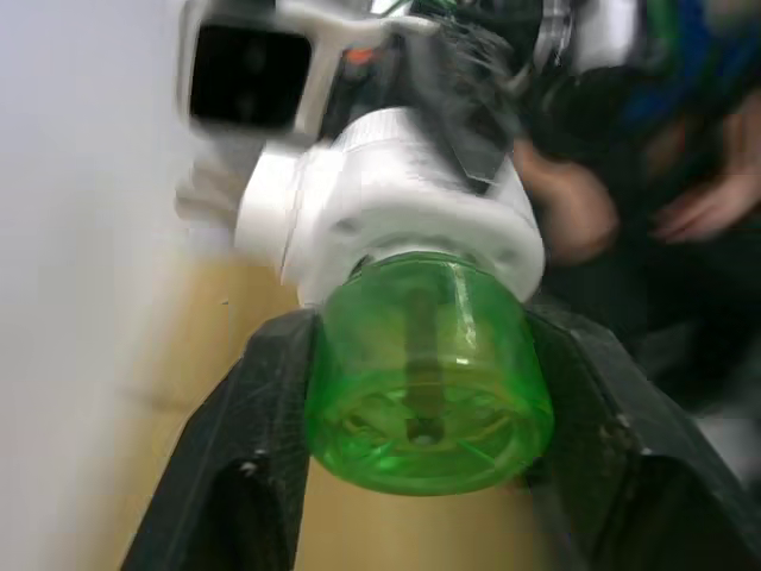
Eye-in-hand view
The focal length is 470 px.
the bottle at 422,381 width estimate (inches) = 1.6
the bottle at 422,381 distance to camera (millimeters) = 74
